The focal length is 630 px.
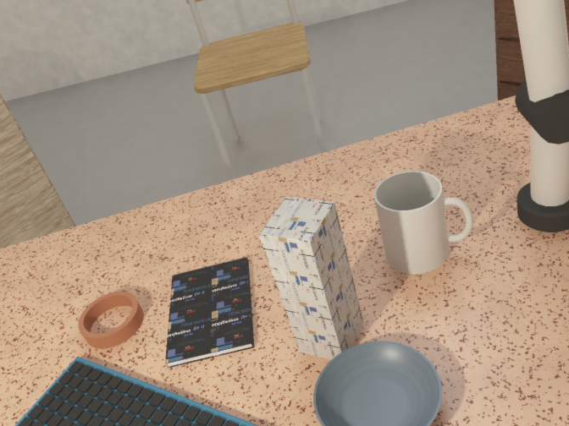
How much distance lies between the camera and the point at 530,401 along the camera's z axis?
0.683 m

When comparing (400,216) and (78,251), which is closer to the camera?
(400,216)

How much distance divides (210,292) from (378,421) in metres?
0.335

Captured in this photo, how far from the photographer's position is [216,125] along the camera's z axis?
93.50 inches

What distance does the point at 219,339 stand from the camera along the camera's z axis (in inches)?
33.54

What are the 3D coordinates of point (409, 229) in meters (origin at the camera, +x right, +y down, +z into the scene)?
(0.165, 0.022, 0.824)

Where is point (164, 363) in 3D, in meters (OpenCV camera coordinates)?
(-0.164, 0.205, 0.855)

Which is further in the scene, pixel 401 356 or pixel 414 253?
pixel 414 253

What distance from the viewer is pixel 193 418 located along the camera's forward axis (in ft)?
2.462

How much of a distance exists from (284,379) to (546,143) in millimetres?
451

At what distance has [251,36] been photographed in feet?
8.341

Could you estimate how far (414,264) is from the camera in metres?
0.862

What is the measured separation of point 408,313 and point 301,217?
0.228 m

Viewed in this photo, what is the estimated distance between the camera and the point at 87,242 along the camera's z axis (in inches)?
44.51

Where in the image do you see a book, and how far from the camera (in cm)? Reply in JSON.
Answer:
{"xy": [210, 313], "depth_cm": 89.6}

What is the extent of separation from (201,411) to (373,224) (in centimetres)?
39.5

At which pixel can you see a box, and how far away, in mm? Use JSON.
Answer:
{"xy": [313, 275], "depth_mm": 696}

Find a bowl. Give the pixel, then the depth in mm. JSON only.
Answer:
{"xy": [378, 387], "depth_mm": 738}

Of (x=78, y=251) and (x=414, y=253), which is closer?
(x=414, y=253)

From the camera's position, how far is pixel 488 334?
76.5cm
